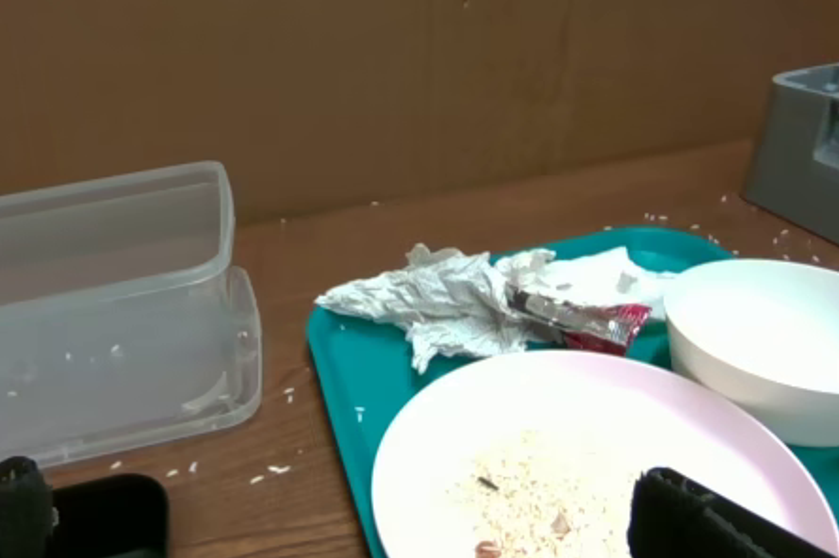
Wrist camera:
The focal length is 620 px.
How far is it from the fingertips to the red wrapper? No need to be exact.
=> 29 cm away.
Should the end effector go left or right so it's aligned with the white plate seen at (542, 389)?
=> Right, as far as I can tell.
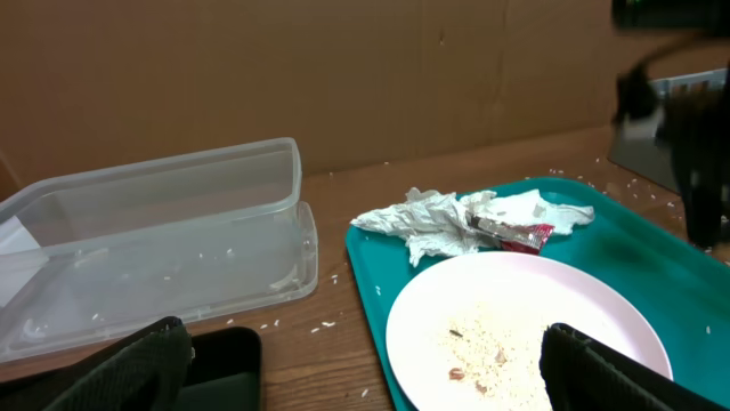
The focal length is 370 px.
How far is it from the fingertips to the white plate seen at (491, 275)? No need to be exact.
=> 26 cm away.
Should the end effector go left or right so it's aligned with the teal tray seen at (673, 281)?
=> Right, as far as I can tell.
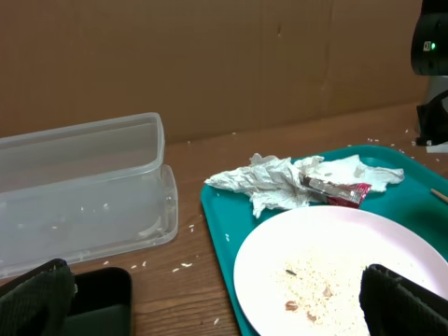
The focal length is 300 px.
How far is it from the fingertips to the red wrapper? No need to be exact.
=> 29 cm away.
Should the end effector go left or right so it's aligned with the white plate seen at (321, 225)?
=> Right, as far as I can tell.
